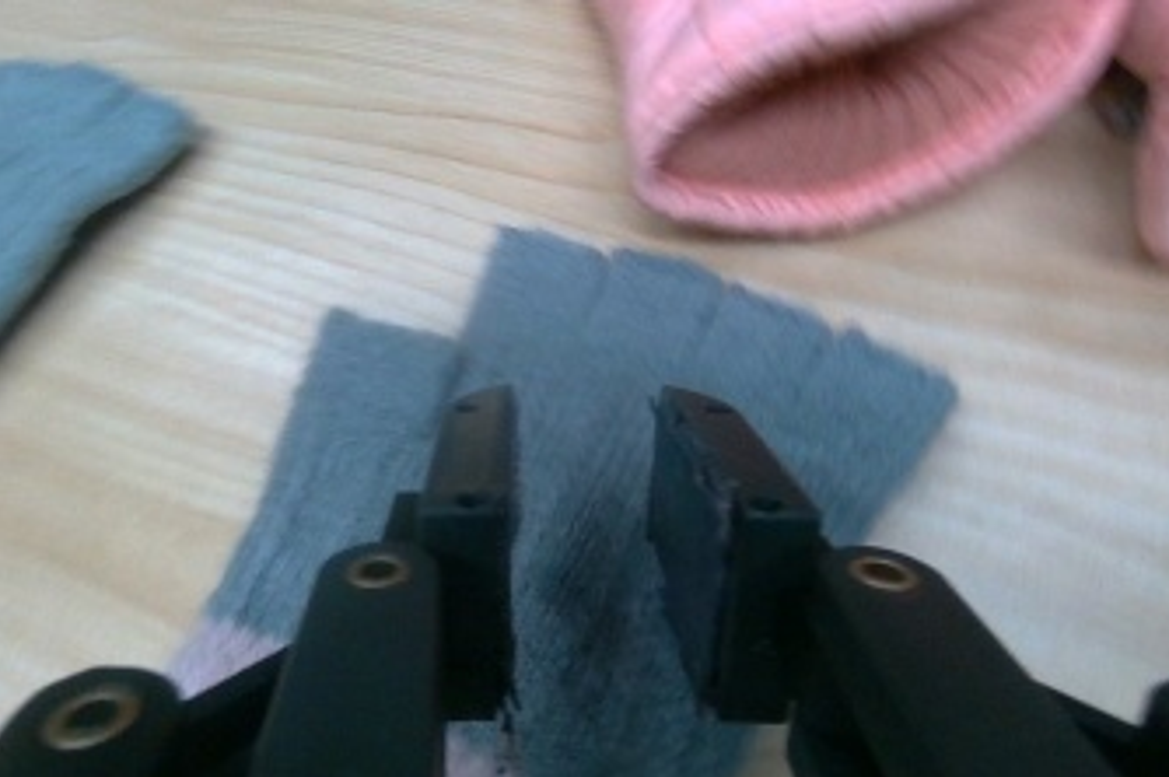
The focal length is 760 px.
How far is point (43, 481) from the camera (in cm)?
16.0
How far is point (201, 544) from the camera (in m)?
0.149
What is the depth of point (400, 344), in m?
0.151
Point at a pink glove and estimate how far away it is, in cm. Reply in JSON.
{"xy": [817, 110], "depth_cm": 15.0}
